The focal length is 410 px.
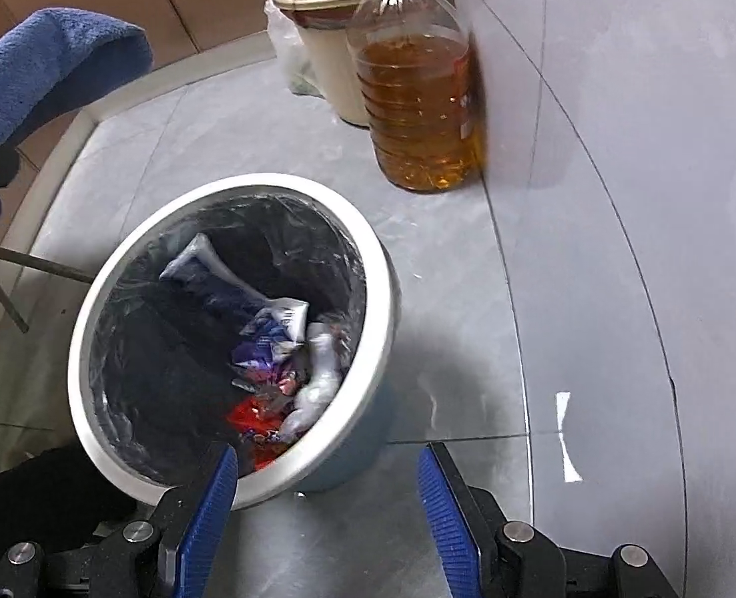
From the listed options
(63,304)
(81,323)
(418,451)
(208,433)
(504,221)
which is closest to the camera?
(81,323)

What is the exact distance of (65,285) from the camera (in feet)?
2.263

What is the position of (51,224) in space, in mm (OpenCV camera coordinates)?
(-804, -221, 822)

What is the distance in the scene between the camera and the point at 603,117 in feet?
0.594

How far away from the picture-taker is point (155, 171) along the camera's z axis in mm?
796

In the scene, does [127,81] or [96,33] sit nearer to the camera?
[96,33]

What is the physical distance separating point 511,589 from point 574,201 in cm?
25.2

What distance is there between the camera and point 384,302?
0.742 ft

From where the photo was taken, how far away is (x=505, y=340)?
476 mm

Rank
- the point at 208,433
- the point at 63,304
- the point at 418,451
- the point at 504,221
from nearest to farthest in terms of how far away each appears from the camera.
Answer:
the point at 208,433
the point at 418,451
the point at 504,221
the point at 63,304

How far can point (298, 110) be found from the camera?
31.10 inches

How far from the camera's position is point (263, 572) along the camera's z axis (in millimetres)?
382

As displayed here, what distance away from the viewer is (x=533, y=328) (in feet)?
1.307

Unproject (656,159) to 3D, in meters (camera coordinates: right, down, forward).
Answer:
(0.126, -0.064, 0.139)

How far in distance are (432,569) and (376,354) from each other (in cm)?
29.9

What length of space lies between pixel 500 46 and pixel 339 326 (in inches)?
12.87

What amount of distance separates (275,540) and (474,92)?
61.0 centimetres

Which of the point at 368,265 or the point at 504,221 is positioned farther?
the point at 504,221

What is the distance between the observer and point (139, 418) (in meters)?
0.269

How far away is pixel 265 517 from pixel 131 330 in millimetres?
266

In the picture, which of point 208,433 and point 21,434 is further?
point 21,434

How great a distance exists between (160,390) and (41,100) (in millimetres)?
339

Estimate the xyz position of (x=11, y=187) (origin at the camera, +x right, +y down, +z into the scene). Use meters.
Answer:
(-0.919, -0.334, 0.753)
